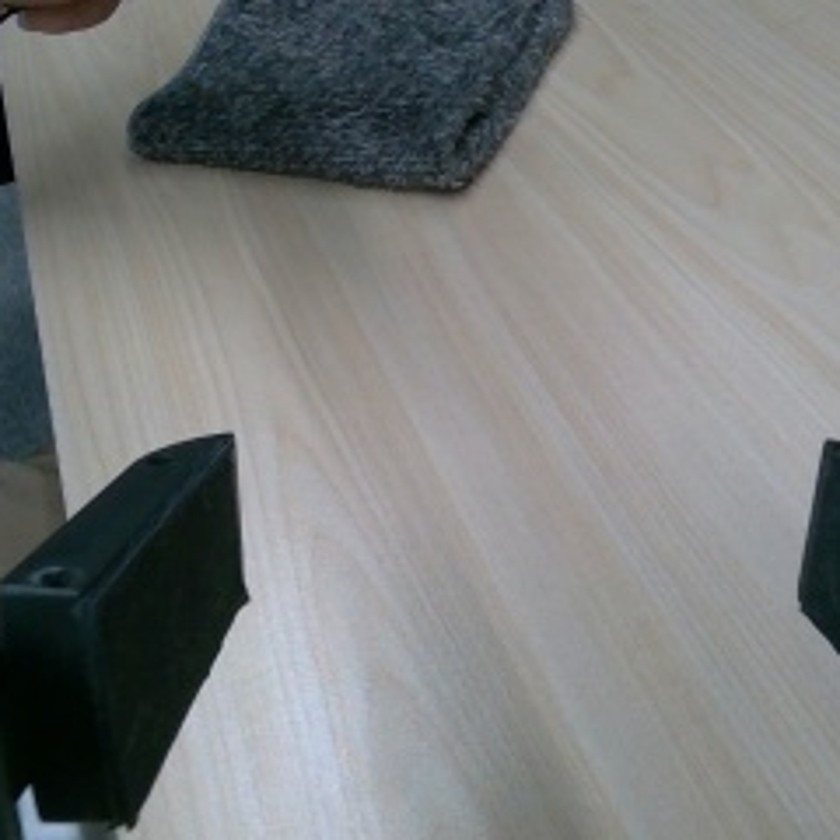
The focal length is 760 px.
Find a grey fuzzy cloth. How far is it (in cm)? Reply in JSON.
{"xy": [358, 92], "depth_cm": 30.0}
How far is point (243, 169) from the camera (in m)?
0.310
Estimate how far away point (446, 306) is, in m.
0.257
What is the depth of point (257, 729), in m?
0.187
